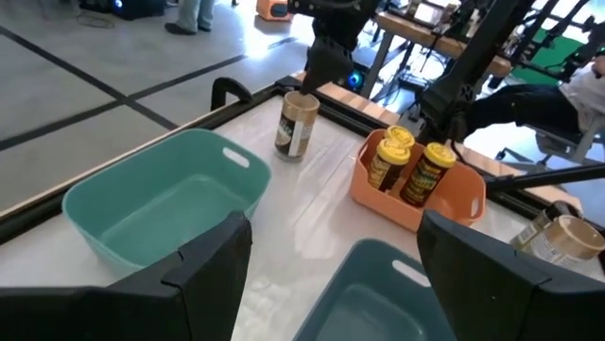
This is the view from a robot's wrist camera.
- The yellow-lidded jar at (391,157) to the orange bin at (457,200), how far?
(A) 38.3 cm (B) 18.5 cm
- B
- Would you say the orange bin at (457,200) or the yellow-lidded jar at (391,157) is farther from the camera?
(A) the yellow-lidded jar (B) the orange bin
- B
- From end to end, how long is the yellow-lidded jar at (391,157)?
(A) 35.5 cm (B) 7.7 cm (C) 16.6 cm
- B
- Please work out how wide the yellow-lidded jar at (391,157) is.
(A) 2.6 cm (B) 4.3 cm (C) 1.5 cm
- B
